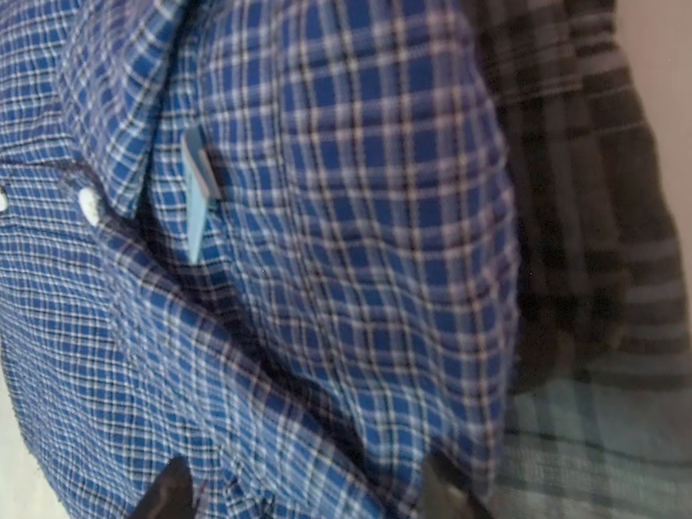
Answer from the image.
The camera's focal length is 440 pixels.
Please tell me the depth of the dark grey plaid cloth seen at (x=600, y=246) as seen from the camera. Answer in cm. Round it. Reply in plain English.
The estimated depth of the dark grey plaid cloth seen at (x=600, y=246) from the camera is 10 cm.
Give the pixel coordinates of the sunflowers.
I can't spot any sunflowers.
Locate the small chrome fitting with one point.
I can't tell, because I don't see any small chrome fitting.
